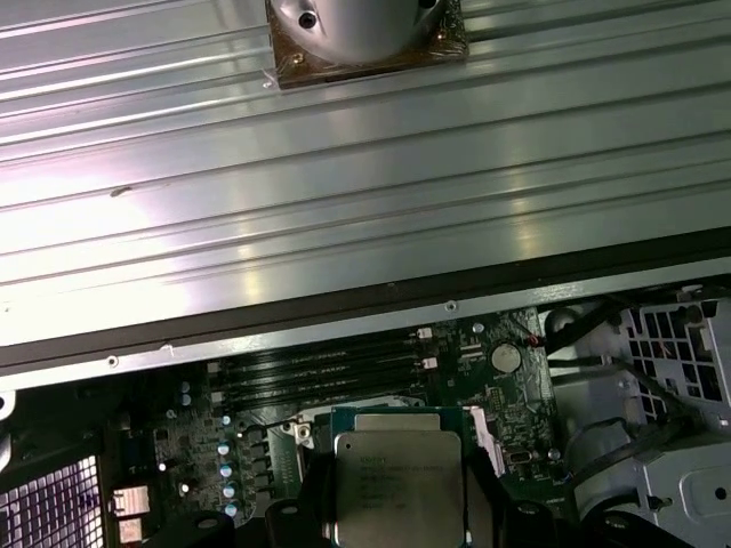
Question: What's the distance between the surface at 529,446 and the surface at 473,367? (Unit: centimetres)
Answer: approx. 6.7 centimetres

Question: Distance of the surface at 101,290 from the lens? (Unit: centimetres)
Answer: approx. 37.1 centimetres

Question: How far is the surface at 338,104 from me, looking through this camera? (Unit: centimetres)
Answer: approx. 37.5 centimetres

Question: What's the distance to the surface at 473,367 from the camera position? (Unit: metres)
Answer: approx. 0.322 metres

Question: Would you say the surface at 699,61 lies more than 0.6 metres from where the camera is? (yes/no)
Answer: no

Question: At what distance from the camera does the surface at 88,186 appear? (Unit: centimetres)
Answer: approx. 37.8 centimetres

